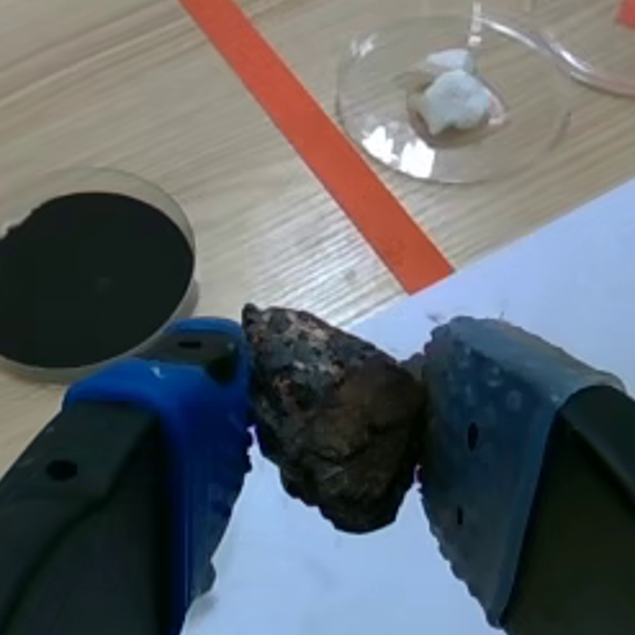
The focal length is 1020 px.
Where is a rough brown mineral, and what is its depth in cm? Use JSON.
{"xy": [335, 404], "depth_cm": 14.8}
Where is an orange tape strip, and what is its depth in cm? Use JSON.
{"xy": [307, 127], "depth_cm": 40.2}
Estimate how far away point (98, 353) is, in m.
0.351
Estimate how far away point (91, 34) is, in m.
0.436
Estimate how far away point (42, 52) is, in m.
0.433
